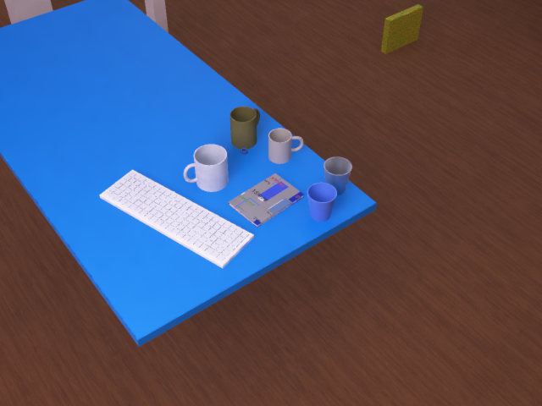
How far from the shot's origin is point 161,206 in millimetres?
1860

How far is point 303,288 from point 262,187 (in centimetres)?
91.2

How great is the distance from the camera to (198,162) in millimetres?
1867

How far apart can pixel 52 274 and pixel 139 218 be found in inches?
43.92

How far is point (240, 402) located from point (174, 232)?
34.01 inches

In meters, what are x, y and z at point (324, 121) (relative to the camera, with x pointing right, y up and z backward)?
(0.273, 0.415, -3.502)

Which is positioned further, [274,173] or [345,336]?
[345,336]

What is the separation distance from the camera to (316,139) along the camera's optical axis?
11.158ft

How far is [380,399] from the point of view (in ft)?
7.847

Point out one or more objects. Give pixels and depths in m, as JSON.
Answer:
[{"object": "book", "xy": [266, 200], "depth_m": 1.888}, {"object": "keyboard", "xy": [178, 218], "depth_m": 1.828}]

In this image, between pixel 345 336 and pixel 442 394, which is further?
pixel 345 336

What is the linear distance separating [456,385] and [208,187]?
119.1 centimetres

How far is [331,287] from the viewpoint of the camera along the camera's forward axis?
9.000ft

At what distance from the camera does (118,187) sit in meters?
1.914

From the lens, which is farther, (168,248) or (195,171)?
(195,171)

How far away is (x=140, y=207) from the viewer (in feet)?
6.106

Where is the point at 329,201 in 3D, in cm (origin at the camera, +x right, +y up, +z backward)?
(15.0, 0.3, -178.1)

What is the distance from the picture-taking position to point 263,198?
1893mm
